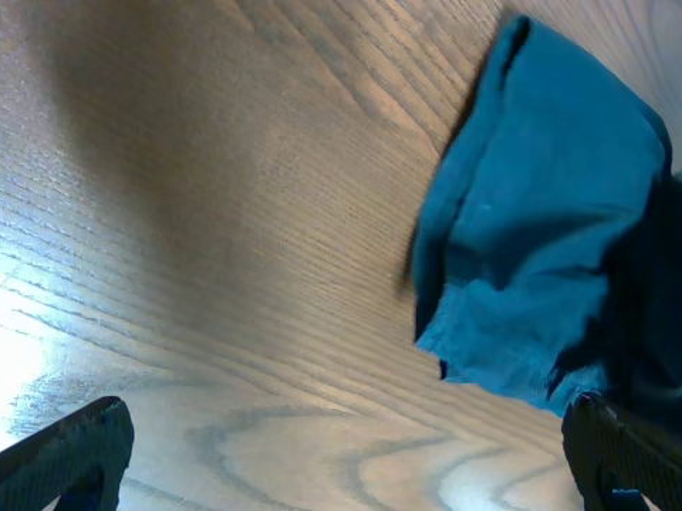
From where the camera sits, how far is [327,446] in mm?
317

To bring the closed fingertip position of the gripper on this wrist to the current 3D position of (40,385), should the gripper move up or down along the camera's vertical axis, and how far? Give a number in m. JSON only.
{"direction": "down", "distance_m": 0.028}

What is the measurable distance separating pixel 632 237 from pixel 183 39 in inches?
15.68

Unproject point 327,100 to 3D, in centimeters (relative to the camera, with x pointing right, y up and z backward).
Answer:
(-0.8, 9.0, -26.8)

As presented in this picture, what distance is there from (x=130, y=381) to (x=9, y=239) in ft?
0.295

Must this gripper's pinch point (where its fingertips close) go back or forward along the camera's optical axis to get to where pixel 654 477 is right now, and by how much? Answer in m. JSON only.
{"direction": "back", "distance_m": 0.027}

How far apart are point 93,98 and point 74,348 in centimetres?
11.9

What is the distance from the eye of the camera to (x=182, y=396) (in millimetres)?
258

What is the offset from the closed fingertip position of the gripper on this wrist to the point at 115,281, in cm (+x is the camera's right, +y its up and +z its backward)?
(-11.2, 2.1, -13.5)

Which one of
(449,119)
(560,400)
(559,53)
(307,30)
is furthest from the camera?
(560,400)

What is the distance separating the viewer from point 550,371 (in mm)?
394

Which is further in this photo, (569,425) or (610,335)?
(610,335)

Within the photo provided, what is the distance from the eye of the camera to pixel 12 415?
218mm

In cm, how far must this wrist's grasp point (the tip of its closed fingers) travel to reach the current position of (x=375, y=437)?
26.5

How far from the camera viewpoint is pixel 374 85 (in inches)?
11.12

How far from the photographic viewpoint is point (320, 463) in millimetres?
317

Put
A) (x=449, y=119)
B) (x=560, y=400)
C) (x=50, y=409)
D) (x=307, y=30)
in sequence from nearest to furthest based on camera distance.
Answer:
(x=50, y=409) < (x=307, y=30) < (x=449, y=119) < (x=560, y=400)

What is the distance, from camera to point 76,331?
0.737ft

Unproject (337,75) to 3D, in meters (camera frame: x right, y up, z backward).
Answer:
(-0.002, 0.105, -0.268)

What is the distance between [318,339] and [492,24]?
24.8cm

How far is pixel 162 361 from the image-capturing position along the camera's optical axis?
249mm

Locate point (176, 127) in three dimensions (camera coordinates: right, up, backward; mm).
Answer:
(-81, 64, -230)

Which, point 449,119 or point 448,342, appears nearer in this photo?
point 449,119

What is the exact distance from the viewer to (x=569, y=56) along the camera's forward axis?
349mm

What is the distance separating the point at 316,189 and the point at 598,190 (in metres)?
0.258

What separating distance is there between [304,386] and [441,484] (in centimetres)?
17.9

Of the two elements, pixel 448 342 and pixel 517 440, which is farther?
pixel 517 440
